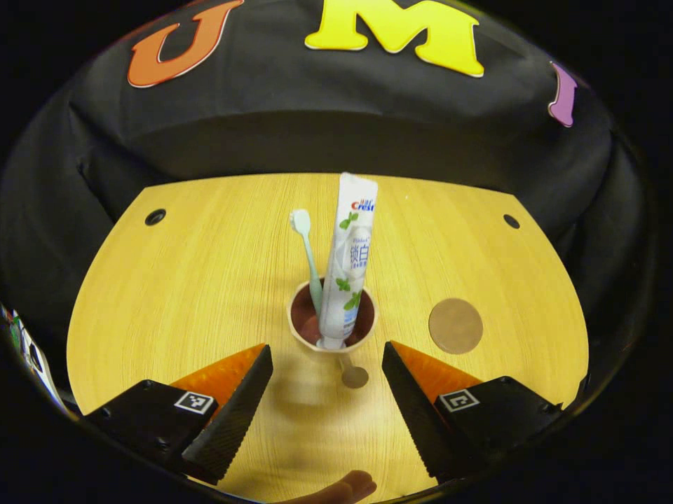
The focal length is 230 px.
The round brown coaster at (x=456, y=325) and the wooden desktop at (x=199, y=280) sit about 15.0 in from each other.
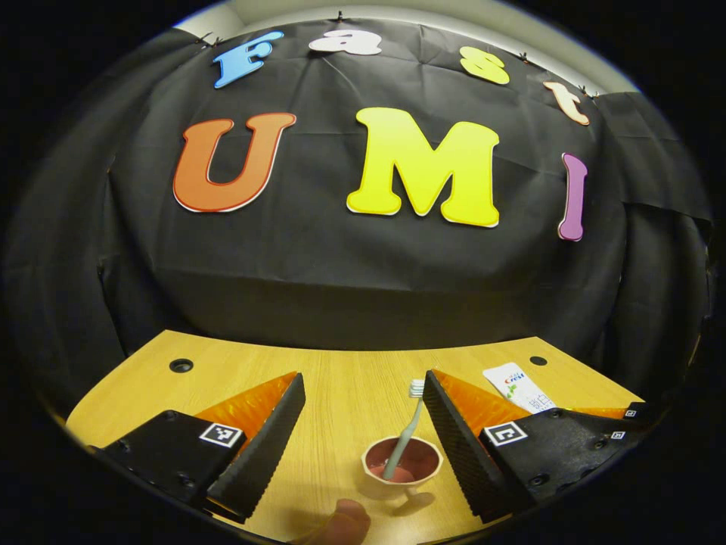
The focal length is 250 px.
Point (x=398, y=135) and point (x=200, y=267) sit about 20.1 in from each other.
